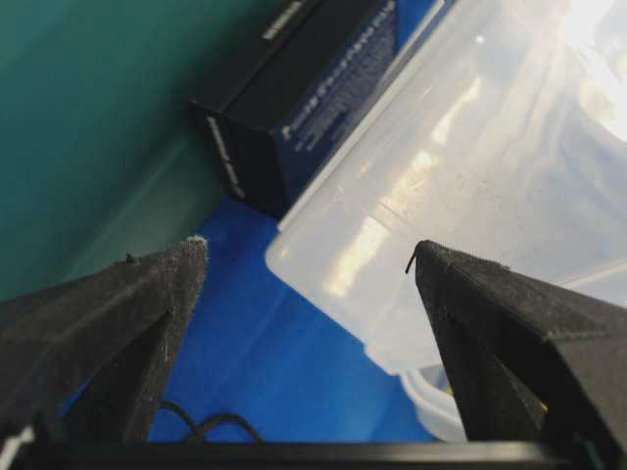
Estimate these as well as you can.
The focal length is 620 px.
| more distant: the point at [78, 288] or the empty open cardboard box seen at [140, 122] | Not found. |
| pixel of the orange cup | Not in frame. |
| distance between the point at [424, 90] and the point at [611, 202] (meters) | 0.135 |
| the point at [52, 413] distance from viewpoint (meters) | 0.090 |
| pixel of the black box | [294, 88] |
